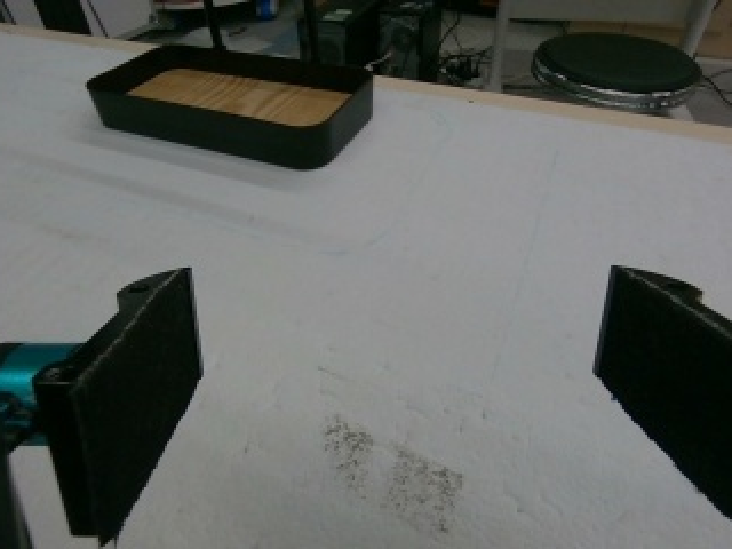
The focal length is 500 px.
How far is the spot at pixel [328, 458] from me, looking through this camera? 176 mm
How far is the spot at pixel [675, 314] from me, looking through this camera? 83 mm
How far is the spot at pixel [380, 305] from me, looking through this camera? 230 mm
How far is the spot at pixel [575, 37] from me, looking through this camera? 1123 mm
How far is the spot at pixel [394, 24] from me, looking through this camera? 1632 mm
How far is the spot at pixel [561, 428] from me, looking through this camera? 184 mm
